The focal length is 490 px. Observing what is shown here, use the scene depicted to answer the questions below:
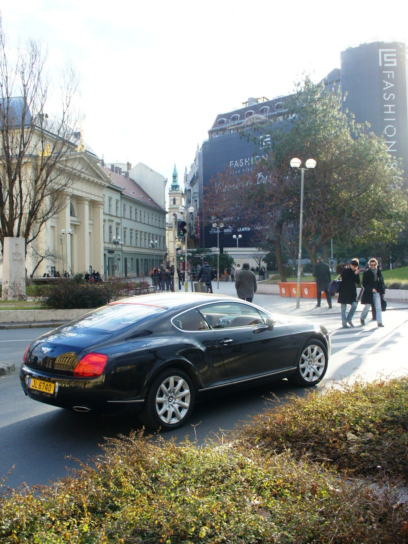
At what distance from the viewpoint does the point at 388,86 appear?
214 feet

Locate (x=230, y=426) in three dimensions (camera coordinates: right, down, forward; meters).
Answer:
(0.29, 1.66, 5.28)

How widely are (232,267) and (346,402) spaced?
50.6m

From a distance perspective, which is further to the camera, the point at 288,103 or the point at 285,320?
the point at 288,103

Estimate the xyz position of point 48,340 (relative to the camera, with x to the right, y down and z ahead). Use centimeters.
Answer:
(-172, 76, 544)

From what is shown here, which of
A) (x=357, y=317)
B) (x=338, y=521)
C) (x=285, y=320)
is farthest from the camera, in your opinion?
(x=357, y=317)

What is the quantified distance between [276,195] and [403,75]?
149 ft

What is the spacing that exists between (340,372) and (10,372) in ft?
17.7

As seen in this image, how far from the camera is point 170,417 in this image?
5.22 meters

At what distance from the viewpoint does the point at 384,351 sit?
9.70 m

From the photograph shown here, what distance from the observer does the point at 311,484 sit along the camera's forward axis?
2984 mm

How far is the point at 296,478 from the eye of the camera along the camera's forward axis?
10.1ft

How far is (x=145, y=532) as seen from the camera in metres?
2.48

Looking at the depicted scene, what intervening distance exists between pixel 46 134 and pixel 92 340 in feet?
77.0

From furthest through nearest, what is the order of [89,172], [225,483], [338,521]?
[89,172]
[225,483]
[338,521]

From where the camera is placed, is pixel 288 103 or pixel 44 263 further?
pixel 44 263

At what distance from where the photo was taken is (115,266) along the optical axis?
2790 inches

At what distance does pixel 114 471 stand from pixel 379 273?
39.9ft

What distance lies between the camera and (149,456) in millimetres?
3352

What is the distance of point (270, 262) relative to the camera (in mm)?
75812

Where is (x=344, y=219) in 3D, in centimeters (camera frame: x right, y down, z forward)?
(889, -334, 3103)

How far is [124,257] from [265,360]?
7062 cm

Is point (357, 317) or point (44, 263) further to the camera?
point (44, 263)
